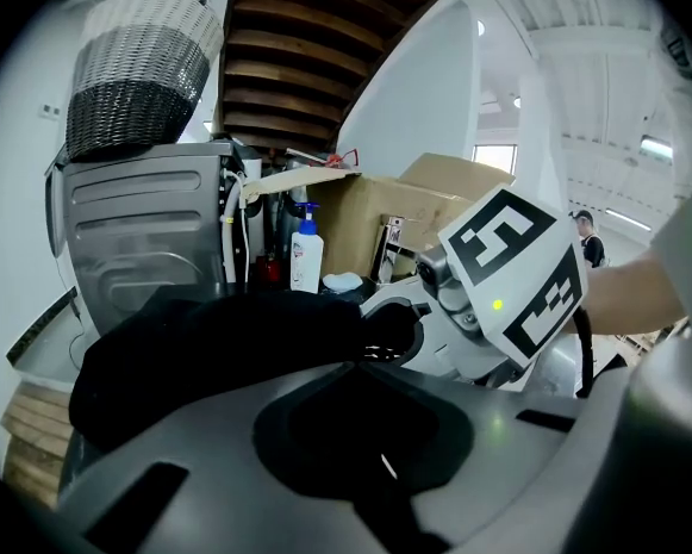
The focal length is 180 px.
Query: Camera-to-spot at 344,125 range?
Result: 71.9 inches
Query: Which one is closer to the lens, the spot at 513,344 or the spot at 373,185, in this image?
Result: the spot at 513,344
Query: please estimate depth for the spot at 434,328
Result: 4.5 inches
